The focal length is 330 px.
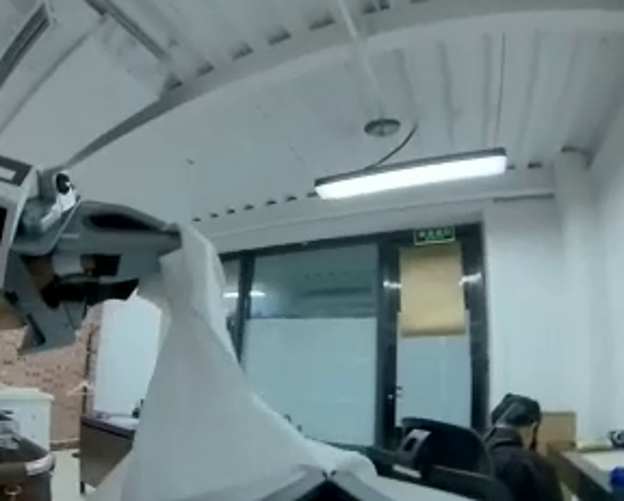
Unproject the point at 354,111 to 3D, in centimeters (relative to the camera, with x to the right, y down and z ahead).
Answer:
(26.5, -90.8, 210.2)

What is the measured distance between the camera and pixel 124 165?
8.801ft

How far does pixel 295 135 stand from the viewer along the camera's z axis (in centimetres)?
236.2

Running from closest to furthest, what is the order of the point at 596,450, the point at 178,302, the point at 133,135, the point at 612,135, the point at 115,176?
1. the point at 178,302
2. the point at 596,450
3. the point at 612,135
4. the point at 133,135
5. the point at 115,176

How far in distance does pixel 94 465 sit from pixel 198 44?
3.020 m

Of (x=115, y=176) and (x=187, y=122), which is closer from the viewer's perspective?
(x=187, y=122)

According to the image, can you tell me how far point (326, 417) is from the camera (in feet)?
9.076

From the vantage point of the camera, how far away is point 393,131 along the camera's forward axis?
1743mm

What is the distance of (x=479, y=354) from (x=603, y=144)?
6.009 ft

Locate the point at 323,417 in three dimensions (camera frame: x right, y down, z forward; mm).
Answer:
(101, 1543, 2776)

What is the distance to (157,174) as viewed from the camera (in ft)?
9.355

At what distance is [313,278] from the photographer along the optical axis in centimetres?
336.6

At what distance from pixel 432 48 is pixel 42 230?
1.934 m

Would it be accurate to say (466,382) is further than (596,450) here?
Yes

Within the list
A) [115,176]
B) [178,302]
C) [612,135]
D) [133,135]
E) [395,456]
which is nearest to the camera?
[178,302]

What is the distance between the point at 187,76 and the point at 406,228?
216.6 centimetres

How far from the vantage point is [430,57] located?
1.651 m

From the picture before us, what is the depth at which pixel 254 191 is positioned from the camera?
313.2 centimetres

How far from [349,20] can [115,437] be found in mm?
2966

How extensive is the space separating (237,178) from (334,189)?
116.6cm

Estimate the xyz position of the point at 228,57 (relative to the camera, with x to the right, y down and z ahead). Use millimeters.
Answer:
(-462, -1079, 1733)

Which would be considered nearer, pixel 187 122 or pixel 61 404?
pixel 187 122

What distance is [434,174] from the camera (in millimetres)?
1901
